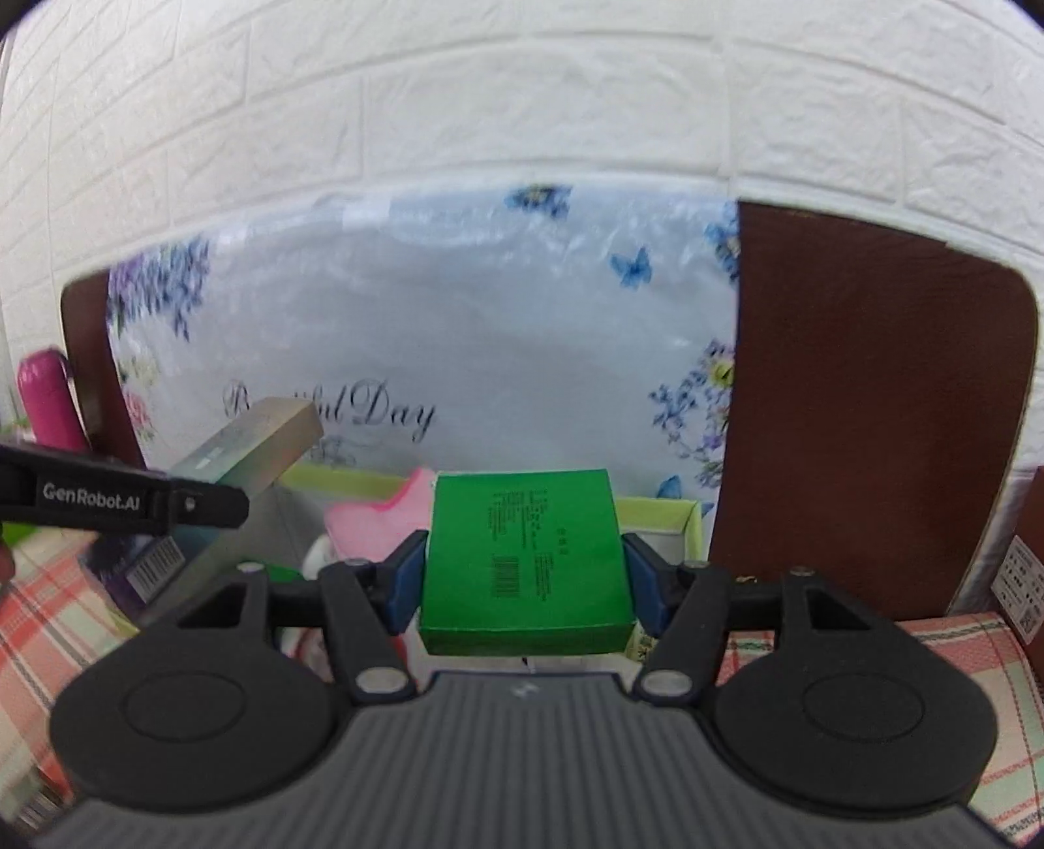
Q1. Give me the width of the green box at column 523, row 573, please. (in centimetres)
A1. 5

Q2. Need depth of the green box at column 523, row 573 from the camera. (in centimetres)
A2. 13

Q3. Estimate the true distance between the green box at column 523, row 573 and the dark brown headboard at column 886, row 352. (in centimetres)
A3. 21

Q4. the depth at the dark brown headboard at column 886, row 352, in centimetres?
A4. 19

